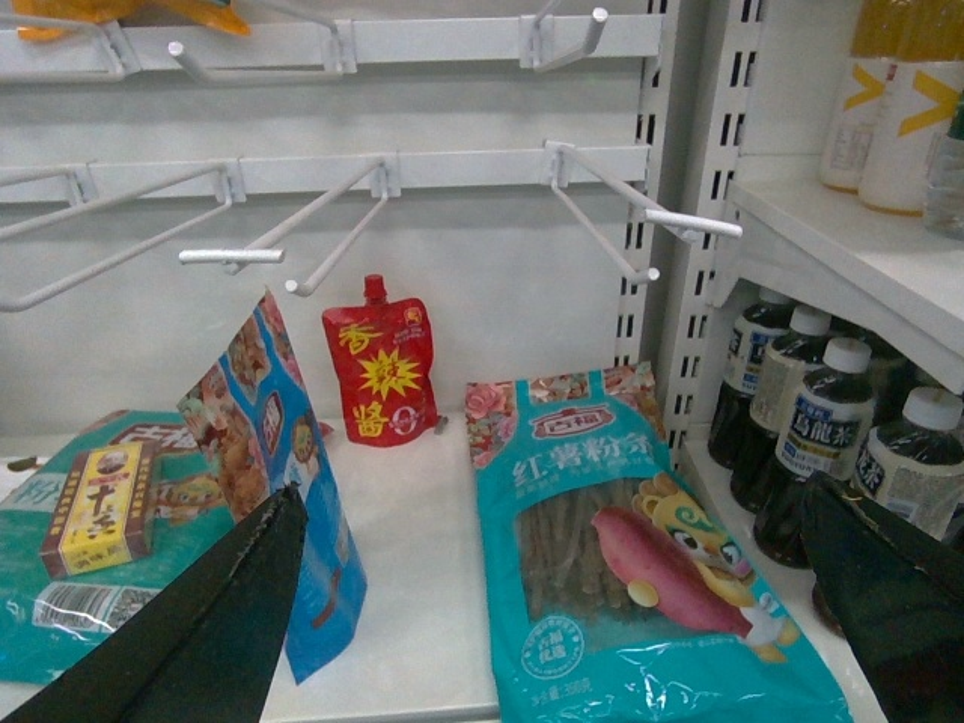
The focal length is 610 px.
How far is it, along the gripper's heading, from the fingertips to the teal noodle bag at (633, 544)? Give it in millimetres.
The teal noodle bag at (633, 544): 231mm.
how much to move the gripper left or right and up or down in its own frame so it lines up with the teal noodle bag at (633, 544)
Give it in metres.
Go 0.09m right and 0.25m down.
